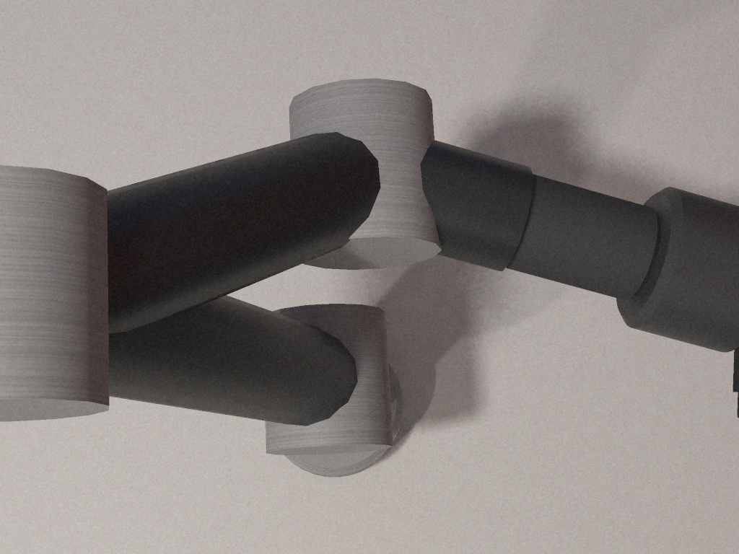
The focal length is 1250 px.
which is nearer, the spot at pixel 270,452 or the spot at pixel 84,278
spot at pixel 84,278
Give me the depth of the spot at pixel 370,270. (in cm) Leave out the unit.
79.6
Which of these two is further from the camera: the spot at pixel 276,243, the spot at pixel 727,412?
spot at pixel 727,412
Say how far the spot at pixel 370,270 is from the spot at pixel 276,243. (in cm) Leave out the unit.
33.3
